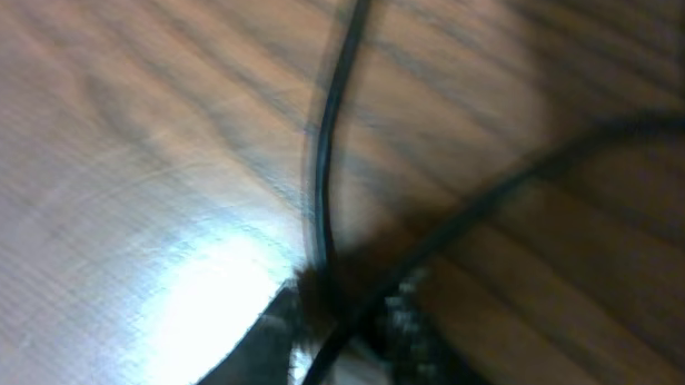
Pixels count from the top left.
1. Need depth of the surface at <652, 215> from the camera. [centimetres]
9.2 cm
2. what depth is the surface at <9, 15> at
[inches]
4.3 in
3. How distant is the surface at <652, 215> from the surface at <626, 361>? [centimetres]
3.8 cm
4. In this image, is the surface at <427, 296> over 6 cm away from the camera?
yes
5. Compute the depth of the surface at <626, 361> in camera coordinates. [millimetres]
94 mm
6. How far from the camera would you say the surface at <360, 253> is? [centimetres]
10.0 cm
